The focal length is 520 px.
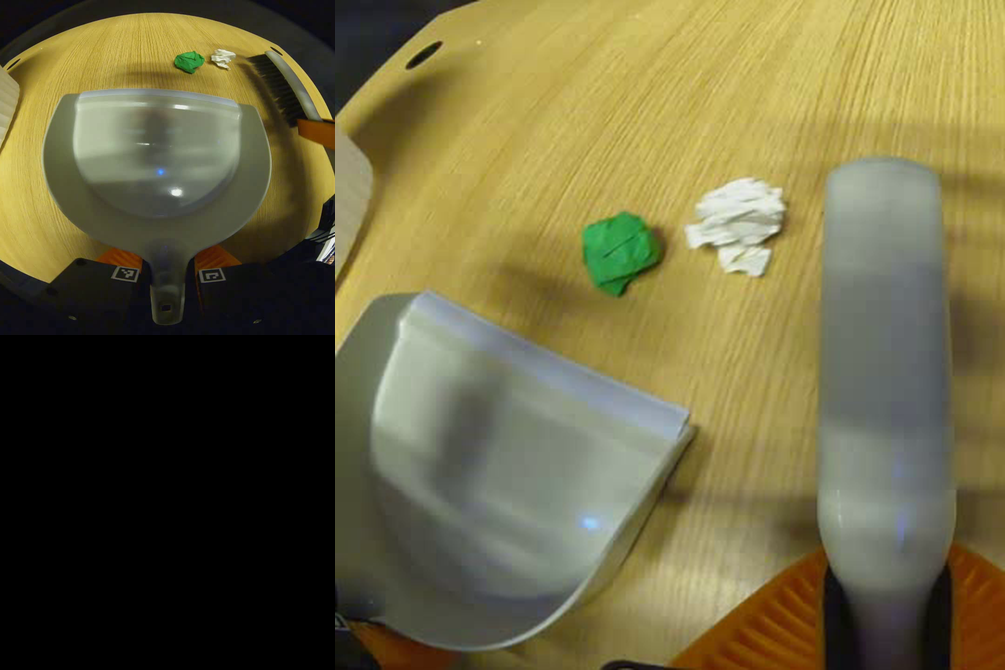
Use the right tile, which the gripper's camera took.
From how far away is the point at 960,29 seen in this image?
249mm

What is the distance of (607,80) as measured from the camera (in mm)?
325

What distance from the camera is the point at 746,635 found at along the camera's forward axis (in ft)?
0.31

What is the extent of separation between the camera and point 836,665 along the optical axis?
3.09 inches

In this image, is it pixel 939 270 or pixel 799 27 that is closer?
pixel 939 270

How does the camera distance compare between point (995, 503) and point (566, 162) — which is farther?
point (566, 162)

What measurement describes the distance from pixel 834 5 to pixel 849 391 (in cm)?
35.3

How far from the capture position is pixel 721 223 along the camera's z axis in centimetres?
23.6

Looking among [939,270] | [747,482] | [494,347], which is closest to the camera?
[939,270]

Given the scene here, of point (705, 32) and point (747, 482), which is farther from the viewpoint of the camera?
point (705, 32)

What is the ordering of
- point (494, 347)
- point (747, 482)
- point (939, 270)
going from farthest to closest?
point (494, 347) > point (747, 482) > point (939, 270)

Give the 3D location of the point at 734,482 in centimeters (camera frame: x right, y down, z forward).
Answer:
(2.2, 6.6, 19.4)

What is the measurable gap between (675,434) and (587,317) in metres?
0.08

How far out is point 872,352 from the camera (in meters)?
0.11

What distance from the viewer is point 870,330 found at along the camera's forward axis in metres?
0.11

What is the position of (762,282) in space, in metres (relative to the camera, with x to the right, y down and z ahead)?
(0.041, -0.027, 0.222)

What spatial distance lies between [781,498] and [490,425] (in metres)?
0.15

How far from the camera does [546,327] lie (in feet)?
0.83

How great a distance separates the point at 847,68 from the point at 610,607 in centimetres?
35.1

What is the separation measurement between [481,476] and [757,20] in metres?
0.38

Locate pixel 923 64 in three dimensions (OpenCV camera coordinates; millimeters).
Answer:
(139, -194, 243)

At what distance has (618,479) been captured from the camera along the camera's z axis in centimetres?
21.4

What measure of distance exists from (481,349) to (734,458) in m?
0.15
